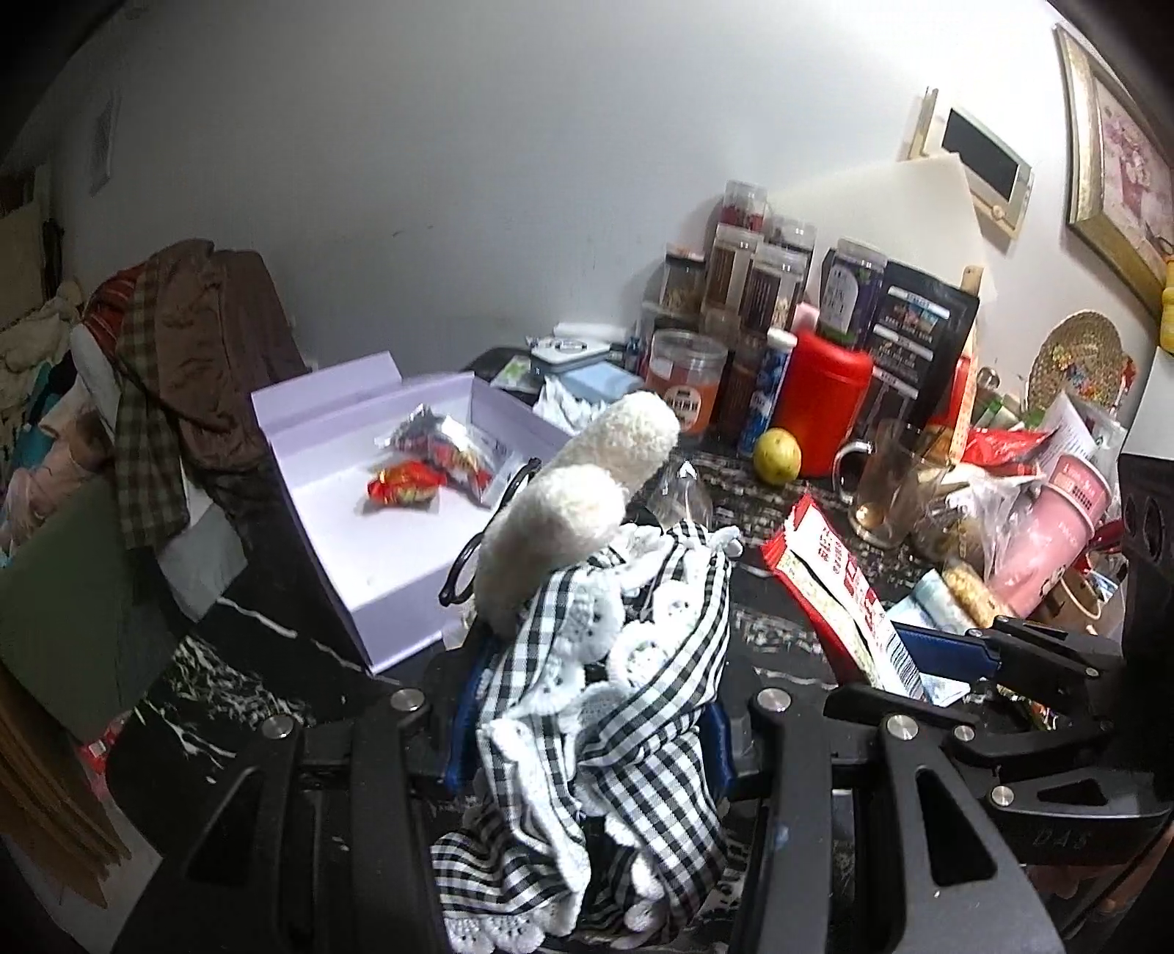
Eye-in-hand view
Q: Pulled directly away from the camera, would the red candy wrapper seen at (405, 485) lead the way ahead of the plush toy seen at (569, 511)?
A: yes
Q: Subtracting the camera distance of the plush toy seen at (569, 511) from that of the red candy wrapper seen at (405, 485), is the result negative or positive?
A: positive
